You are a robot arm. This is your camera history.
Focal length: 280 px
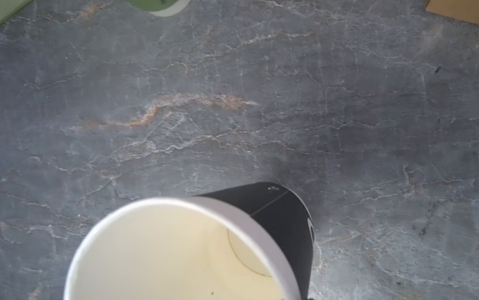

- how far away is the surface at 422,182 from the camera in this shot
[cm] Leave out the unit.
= 18.4
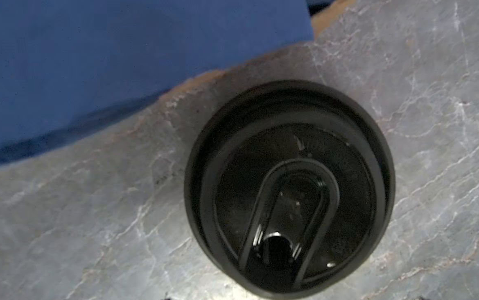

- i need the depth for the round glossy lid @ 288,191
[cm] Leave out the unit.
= 10.5
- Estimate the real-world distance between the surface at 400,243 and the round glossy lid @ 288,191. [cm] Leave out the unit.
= 8.1
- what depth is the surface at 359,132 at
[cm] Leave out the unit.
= 9.8
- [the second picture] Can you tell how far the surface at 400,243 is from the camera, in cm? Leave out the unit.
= 13.5
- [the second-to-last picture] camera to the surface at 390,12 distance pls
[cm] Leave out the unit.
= 19.8
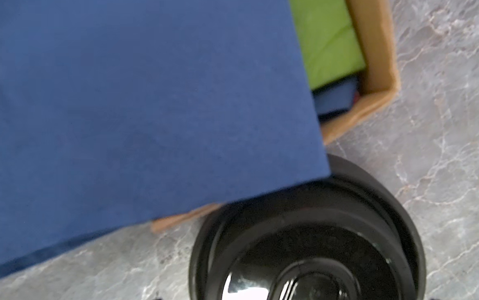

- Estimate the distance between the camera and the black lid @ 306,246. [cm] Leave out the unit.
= 8.7
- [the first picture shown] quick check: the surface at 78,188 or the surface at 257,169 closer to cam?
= surface at 257,169
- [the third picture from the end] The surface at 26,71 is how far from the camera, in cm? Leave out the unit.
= 32.1
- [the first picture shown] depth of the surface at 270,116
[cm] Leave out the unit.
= 22.9
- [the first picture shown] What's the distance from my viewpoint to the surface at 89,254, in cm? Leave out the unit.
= 10.8
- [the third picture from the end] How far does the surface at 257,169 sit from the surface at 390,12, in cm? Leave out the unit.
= 15.6
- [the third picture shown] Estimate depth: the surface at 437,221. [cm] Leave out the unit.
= 10.9
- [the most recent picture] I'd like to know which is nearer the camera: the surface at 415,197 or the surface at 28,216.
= surface at 28,216
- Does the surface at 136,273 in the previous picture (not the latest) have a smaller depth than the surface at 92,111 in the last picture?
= nope
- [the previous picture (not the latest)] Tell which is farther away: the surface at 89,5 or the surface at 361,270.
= surface at 361,270
